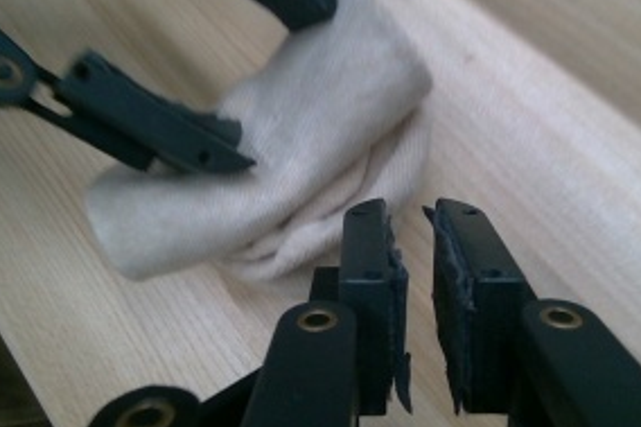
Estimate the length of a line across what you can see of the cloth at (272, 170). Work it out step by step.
Real size ≈ 7.6 cm
Endpoints: (163, 272), (410, 43)
Size in pixels = sqrt((410 - 163)^2 + (272 - 43)^2) = 337 px
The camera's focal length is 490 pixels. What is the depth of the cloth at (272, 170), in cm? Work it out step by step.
Distance from the camera = focal length * real size / size in pixels = 490 * 7.6 / 337 = 11.1 cm
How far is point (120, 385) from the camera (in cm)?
13.4
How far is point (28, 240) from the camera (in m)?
0.15
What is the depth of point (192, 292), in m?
0.14
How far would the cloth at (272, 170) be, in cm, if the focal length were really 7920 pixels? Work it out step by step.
Distance from the camera = focal length * real size / size in pixels = 7920 * 7.6 / 337 = 178.6 cm
